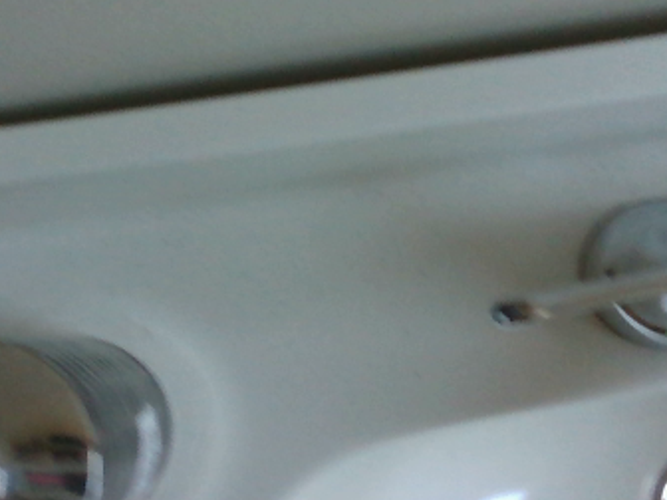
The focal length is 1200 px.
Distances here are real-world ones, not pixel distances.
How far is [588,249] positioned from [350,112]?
4.44 inches

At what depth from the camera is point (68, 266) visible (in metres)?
0.41

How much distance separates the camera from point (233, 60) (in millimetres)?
323

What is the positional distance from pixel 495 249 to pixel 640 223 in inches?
1.89

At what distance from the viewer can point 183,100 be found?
1.155 ft

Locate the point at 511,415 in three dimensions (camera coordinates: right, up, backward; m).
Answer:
(0.061, -0.057, -0.418)

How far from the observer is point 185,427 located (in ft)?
1.34

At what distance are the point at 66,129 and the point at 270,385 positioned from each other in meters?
0.12

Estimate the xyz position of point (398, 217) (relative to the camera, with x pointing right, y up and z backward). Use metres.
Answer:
(0.022, 0.011, -0.415)

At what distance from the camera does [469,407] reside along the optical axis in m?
0.41

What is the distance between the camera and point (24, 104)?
1.102 feet

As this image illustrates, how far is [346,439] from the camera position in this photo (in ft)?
1.36

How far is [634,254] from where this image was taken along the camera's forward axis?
404mm

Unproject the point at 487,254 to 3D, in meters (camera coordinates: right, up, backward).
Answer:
(0.053, -0.002, -0.416)

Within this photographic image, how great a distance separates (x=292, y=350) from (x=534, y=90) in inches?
4.97

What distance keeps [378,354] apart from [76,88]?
5.76 inches

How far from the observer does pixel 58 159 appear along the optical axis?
34.6 cm

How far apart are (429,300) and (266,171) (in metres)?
0.08
